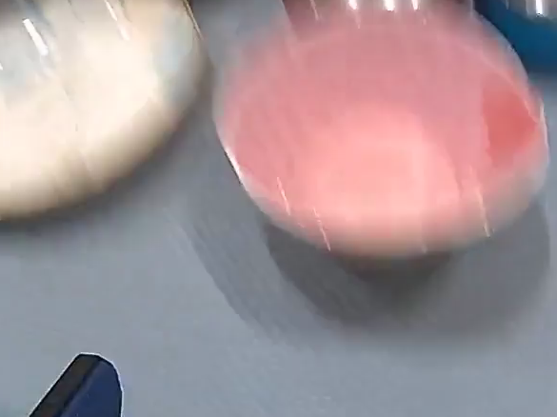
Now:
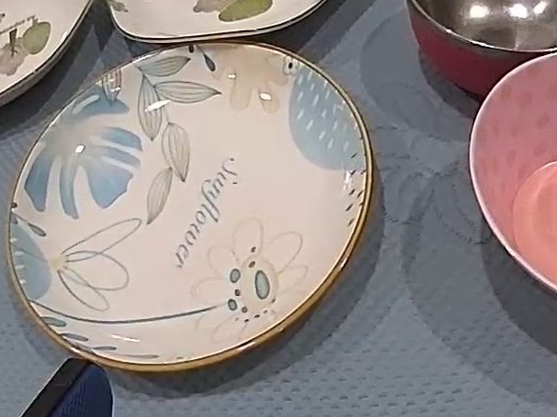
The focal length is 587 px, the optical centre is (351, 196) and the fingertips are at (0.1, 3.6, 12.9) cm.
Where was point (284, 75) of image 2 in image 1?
[166, 20]
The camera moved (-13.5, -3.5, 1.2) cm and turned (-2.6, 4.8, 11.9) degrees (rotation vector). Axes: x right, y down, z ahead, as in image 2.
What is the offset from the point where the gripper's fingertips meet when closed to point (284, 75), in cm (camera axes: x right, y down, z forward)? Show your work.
Match in image 1: (166, 20)
Lens distortion: too large to triangulate
Depth by eye: about 32.8 cm
Right of the camera = (x - centre x) * depth / focal length = (284 - 351) * 32.8 / 587 = -3.7 cm
Down from the camera = (y - centre y) * depth / focal length = (75 - 196) * 32.8 / 587 = -6.8 cm
From the fingertips = (right, down, depth) - fingertips = (-3.7, -6.8, 32.8) - (0.1, 3.6, 12.9) = (-3.8, -10.4, 19.9) cm
Between the fingers? no
